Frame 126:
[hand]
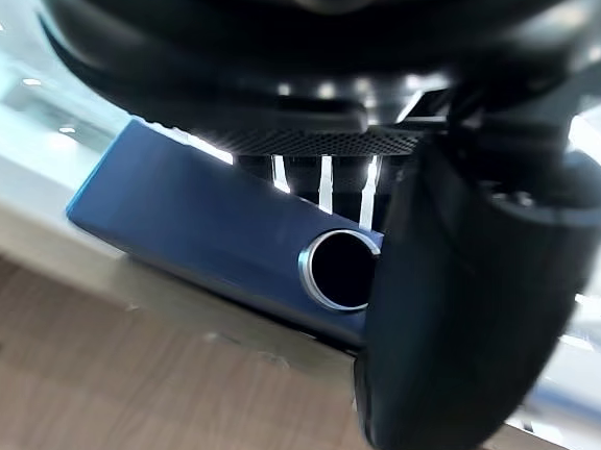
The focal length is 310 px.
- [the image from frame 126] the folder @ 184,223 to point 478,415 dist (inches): 4
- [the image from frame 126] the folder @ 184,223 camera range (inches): 4
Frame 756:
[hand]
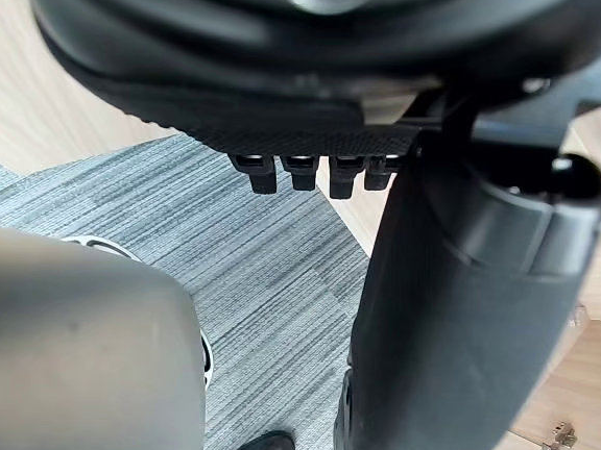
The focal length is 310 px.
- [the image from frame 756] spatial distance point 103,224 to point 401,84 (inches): 25
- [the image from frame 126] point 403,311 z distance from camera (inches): 2
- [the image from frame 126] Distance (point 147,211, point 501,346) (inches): 4
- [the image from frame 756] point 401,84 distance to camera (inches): 2
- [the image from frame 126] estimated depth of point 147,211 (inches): 4
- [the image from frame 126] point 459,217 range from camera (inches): 2
